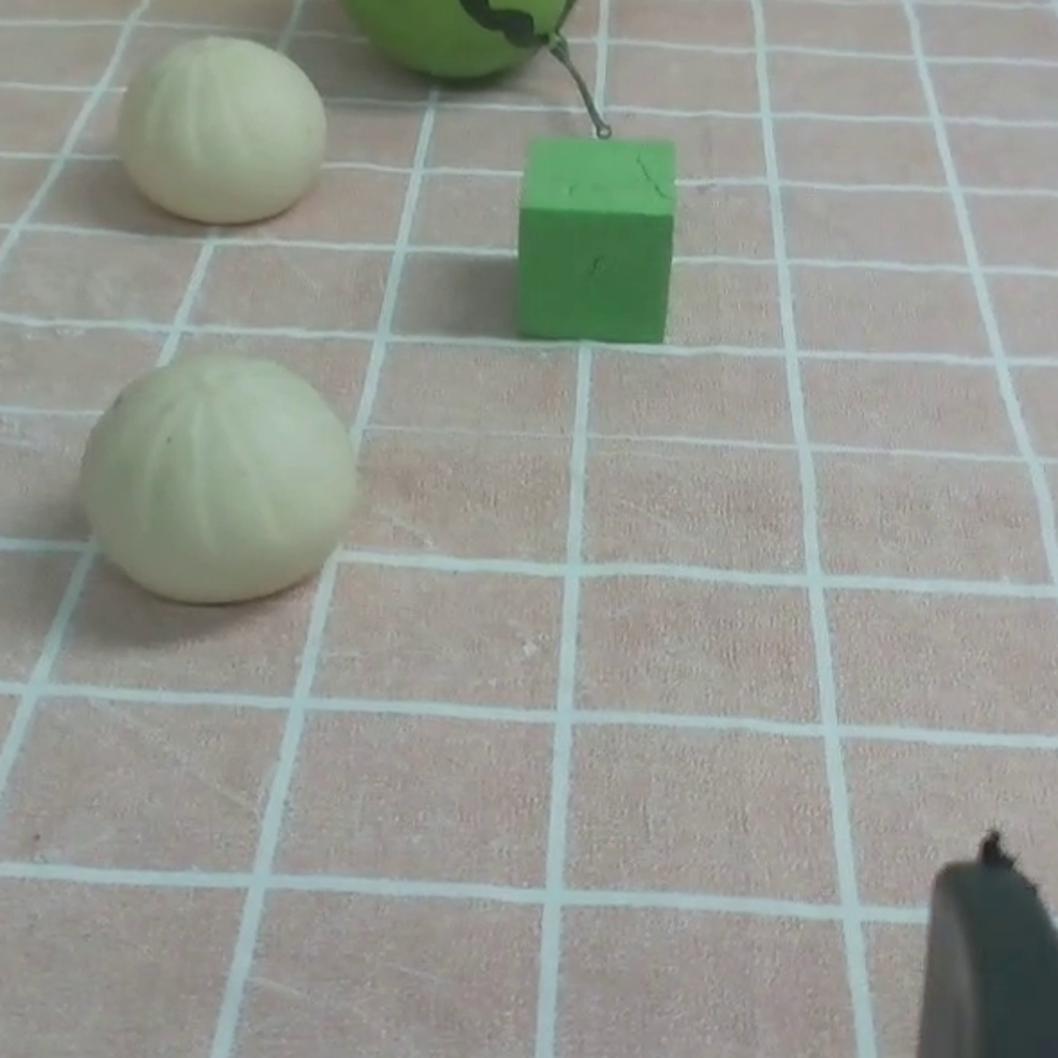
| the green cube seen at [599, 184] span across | 3.6cm |
